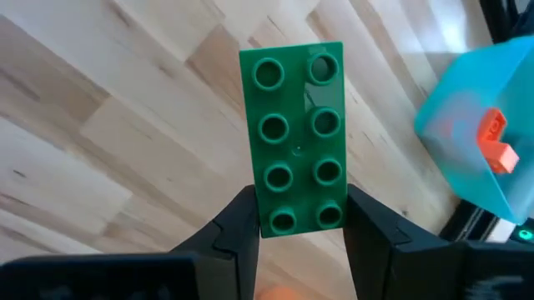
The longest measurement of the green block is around 58 mm.
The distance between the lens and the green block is 82 mm.
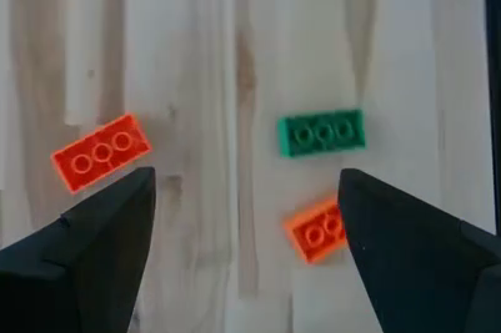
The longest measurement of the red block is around 67 mm.
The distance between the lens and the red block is 296 mm.
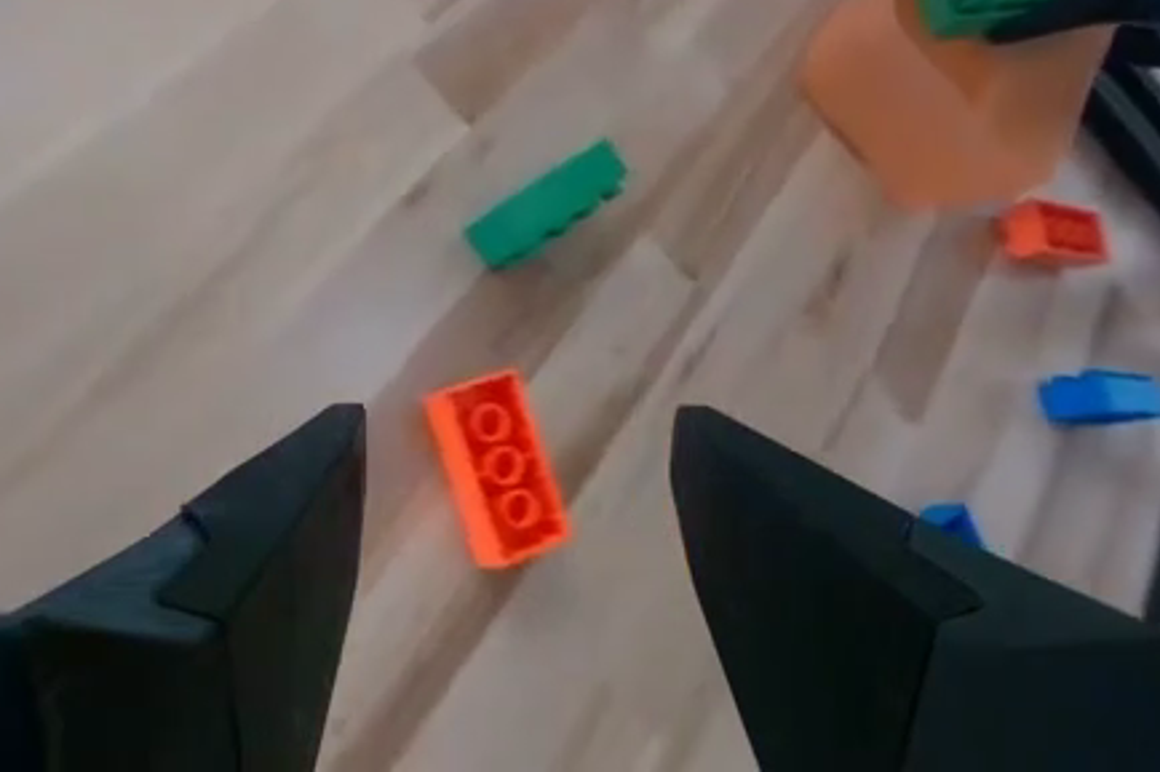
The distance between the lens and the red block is 320 mm.
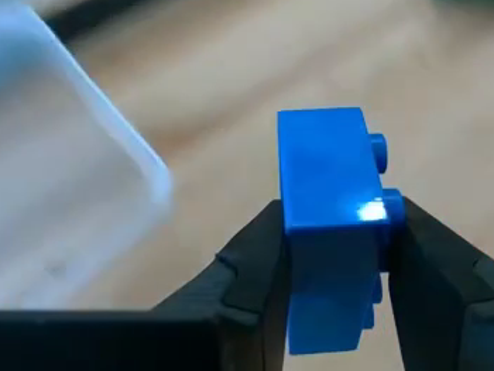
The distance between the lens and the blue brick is 87 mm.
